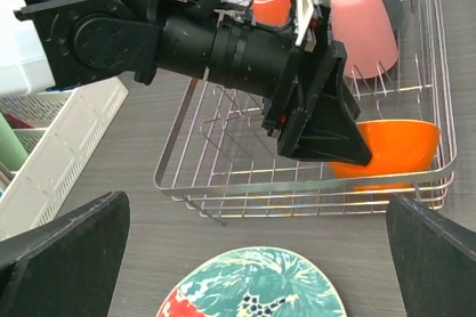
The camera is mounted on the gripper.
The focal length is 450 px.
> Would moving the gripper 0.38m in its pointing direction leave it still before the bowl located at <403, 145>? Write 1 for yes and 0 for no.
0
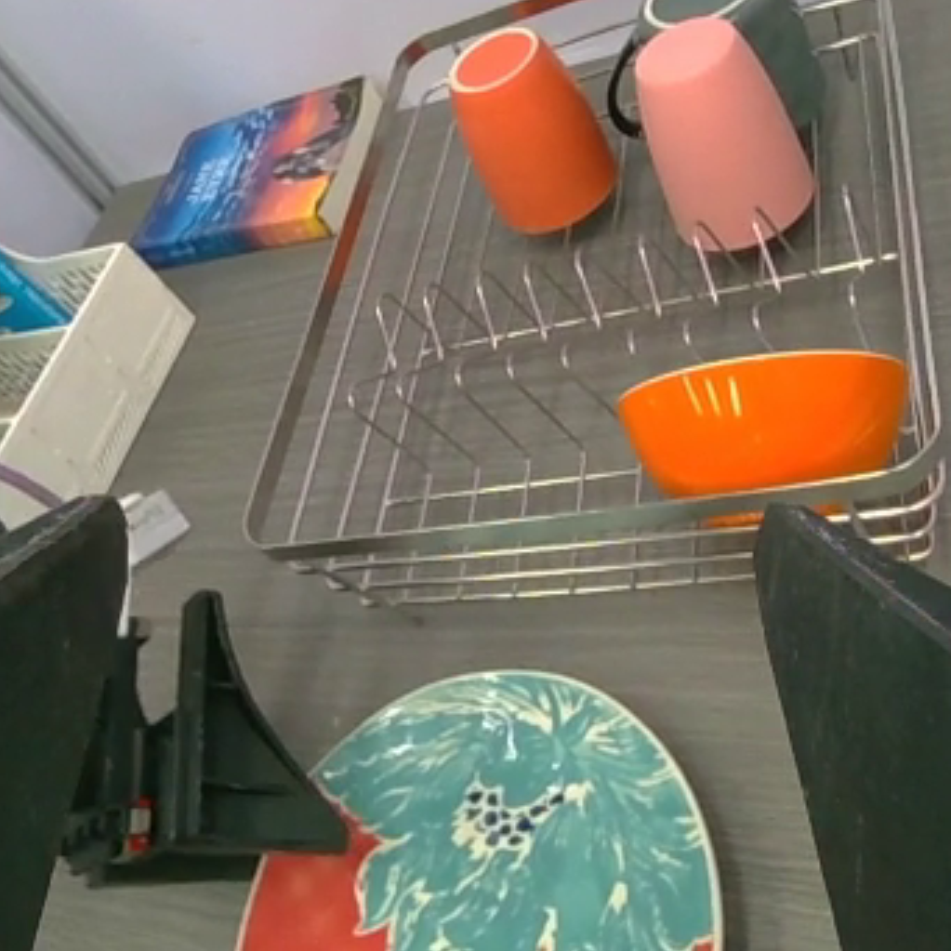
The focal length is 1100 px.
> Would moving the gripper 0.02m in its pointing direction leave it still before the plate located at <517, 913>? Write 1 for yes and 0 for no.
1
